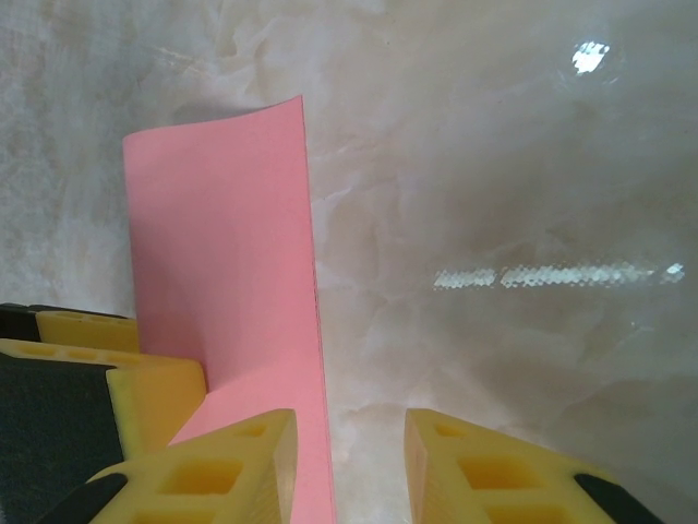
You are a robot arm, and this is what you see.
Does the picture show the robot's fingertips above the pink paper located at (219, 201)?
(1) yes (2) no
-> 2
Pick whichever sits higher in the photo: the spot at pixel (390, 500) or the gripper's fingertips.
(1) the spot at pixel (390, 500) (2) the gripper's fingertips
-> 2
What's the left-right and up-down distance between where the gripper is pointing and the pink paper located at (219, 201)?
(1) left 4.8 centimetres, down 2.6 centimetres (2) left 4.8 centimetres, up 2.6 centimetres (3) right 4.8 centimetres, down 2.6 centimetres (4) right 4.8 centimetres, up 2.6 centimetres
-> 2
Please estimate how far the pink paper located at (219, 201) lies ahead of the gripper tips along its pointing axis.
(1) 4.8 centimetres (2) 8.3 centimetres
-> 2
